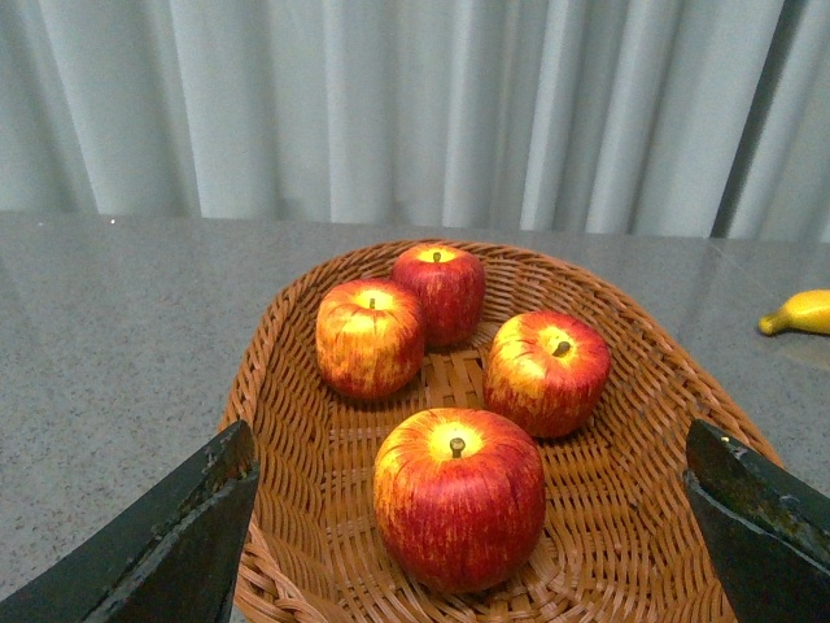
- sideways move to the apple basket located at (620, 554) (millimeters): right: 86
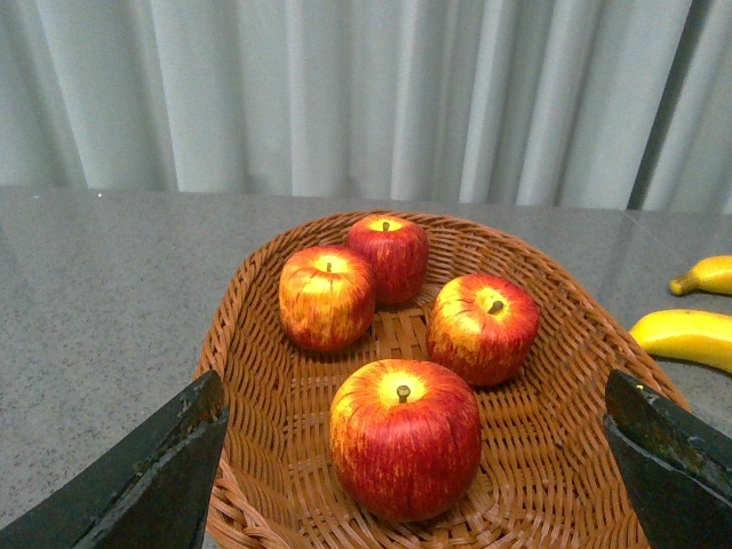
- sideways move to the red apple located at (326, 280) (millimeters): left: 34
